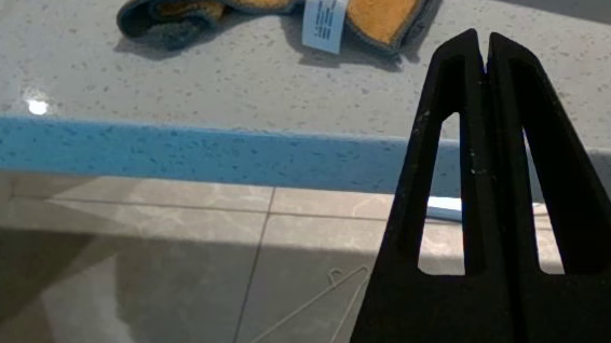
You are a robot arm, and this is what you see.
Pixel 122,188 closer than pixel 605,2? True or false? false
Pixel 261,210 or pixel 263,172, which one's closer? pixel 263,172
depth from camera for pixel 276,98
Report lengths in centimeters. 35.8
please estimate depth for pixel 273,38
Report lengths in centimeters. 38.9
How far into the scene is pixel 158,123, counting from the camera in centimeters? 35.4
